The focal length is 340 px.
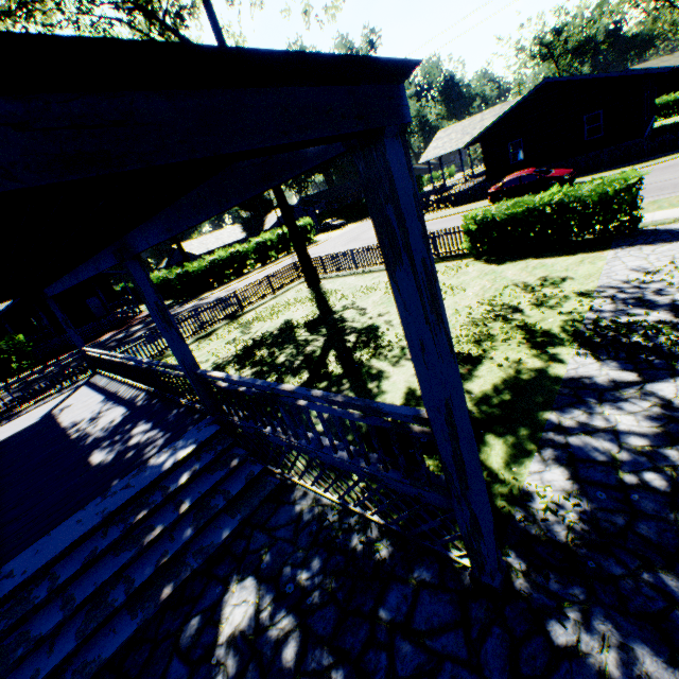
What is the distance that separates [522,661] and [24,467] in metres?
9.61

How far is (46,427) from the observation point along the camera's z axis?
9461 millimetres

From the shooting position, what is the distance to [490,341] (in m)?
7.62

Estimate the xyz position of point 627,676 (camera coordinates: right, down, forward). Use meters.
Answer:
(2.23, 2.60, 2.62)

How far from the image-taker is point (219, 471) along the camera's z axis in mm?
5516

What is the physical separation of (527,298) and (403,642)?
834 cm

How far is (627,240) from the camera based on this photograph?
411 inches

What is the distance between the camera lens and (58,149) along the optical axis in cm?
85

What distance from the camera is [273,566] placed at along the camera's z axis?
14.6ft

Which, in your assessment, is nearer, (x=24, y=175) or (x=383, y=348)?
(x=24, y=175)

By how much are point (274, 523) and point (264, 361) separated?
21.9 feet

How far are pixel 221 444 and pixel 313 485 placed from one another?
180cm

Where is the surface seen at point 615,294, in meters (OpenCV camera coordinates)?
(6.34, -1.03, 7.79)

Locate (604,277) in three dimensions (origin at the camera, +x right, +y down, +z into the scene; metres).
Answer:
(6.81, -1.60, 8.73)

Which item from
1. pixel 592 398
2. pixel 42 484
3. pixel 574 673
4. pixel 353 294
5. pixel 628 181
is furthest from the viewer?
pixel 353 294

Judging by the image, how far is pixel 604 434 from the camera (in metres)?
4.60

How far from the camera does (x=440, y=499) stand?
3305 millimetres

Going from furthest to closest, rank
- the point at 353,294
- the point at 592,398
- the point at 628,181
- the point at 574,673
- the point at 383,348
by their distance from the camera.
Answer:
the point at 353,294 > the point at 628,181 > the point at 383,348 > the point at 592,398 > the point at 574,673

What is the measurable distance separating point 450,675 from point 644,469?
316 centimetres

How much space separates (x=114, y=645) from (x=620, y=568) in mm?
5464

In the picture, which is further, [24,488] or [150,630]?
[24,488]

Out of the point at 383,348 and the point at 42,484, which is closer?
the point at 42,484

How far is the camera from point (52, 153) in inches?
33.2
